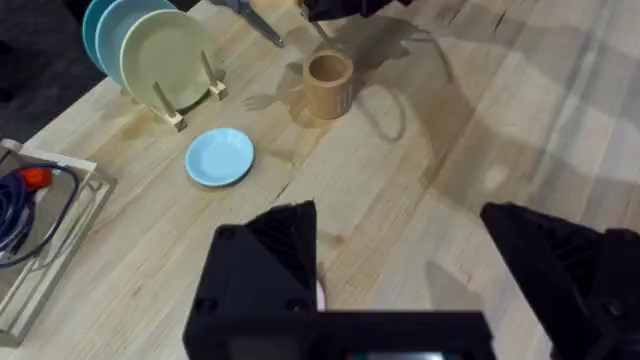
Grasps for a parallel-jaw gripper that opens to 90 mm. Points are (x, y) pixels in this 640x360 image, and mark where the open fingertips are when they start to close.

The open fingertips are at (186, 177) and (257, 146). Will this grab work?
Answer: Yes

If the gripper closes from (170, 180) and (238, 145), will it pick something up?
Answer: No

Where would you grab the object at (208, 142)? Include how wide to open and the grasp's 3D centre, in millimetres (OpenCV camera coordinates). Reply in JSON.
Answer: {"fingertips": [[185, 176], [256, 143]], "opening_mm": 90, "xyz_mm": [-112, -28, 429]}

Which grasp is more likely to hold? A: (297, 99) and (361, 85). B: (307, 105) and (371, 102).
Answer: A

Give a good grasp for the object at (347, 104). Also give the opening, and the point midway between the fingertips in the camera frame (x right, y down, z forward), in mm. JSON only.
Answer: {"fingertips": [[297, 87], [359, 85]], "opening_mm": 76, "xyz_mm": [14, -119, 445]}

